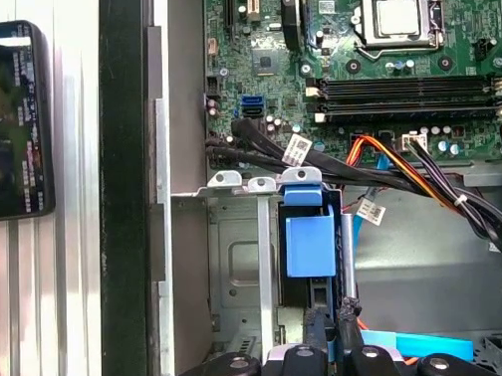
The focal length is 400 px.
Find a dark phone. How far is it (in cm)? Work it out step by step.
Location: (19, 133)
Edges: (20, 21), (20, 218)
Size in pixels = 218 - 21 = 197 px
Actual size ~ 16.6 cm
Distance from the camera = focal length * actual size / size in pixels = 400 * 16.6 / 197 = 33.7 cm
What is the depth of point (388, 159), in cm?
27.1
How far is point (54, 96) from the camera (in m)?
0.337
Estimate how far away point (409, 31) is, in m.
0.317
